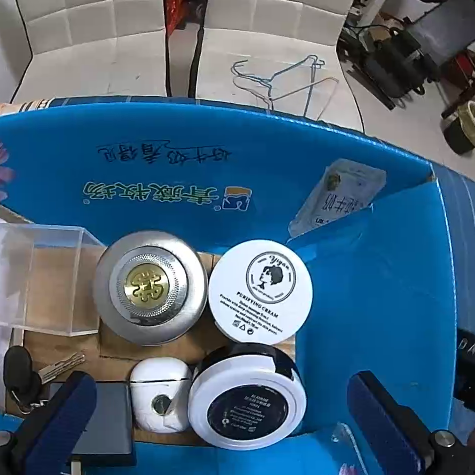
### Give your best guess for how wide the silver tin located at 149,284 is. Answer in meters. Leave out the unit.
0.067

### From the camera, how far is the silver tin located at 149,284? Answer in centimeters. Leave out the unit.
16.8

